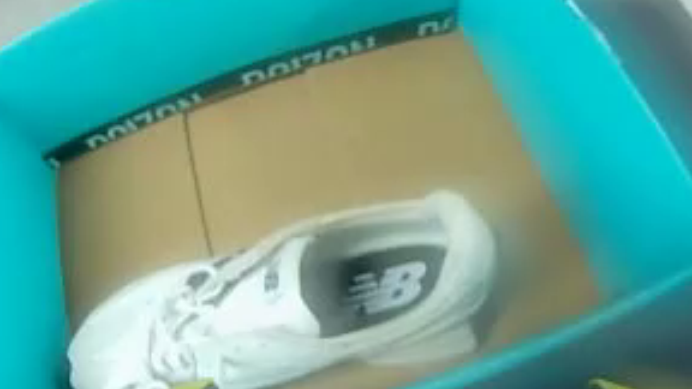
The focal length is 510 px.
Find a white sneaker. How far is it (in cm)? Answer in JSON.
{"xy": [380, 284], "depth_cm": 29.5}
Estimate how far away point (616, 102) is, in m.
0.25
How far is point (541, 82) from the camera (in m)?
0.32
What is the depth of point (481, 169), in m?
0.38
